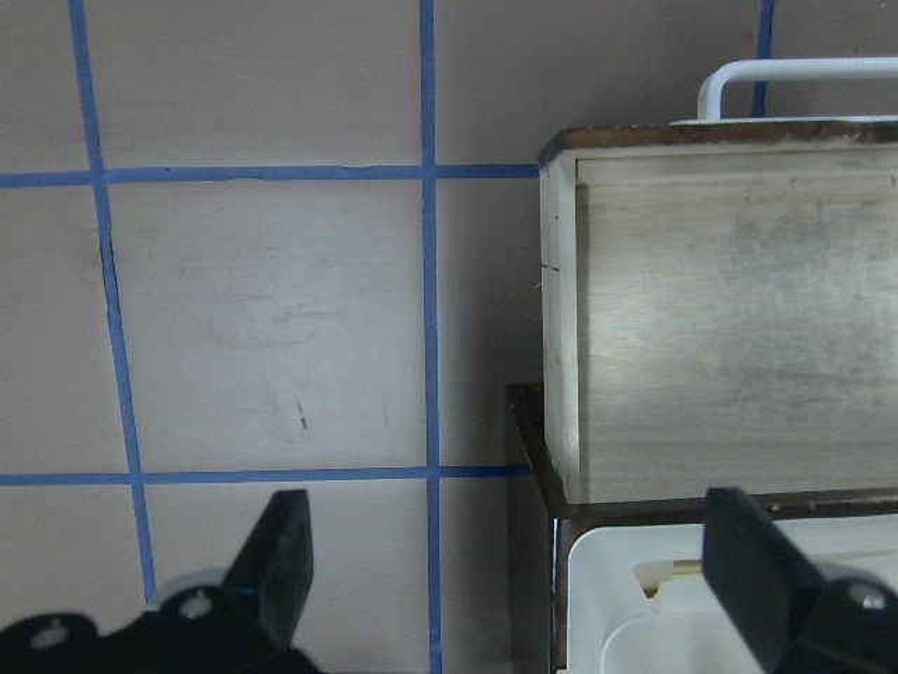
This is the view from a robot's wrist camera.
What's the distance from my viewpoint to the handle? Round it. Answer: 35 centimeters
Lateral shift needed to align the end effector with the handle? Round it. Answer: 20 centimeters to the right
